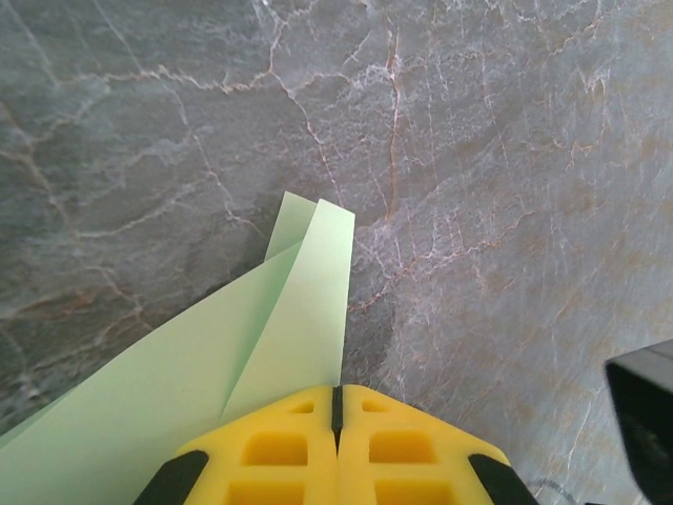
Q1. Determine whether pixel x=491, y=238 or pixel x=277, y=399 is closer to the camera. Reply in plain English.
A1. Pixel x=277, y=399 is closer.

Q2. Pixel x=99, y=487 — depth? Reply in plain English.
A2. It's roughly 2.4 inches from the lens.

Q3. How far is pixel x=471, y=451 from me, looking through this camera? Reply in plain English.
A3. Pixel x=471, y=451 sits about 2.5 inches away.

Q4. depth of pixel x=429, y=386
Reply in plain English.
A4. Roughly 4.8 inches from the viewpoint.

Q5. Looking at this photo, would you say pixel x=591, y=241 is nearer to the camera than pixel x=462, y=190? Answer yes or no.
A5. No

